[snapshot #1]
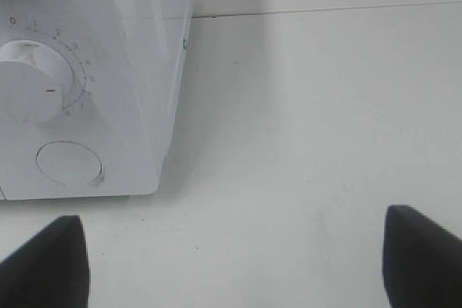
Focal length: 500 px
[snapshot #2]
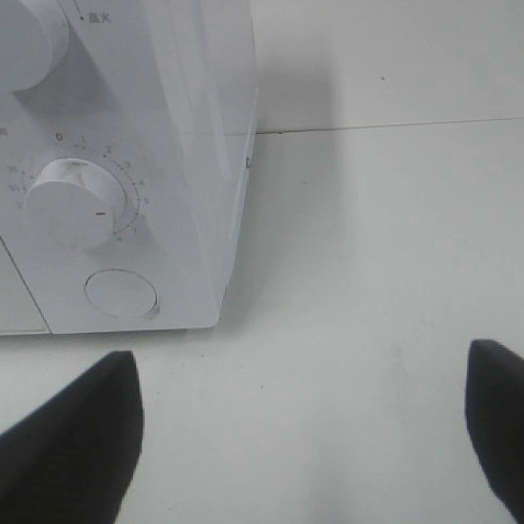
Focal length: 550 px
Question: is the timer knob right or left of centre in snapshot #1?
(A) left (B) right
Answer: (A) left

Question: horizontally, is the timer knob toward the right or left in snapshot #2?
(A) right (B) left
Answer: (B) left

